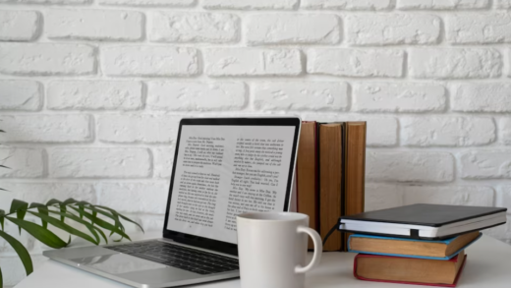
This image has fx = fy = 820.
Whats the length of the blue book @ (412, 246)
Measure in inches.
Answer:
about 6.7 in
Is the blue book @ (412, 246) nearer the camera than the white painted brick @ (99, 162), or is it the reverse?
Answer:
the blue book
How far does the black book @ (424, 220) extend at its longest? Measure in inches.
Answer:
about 8.7 in
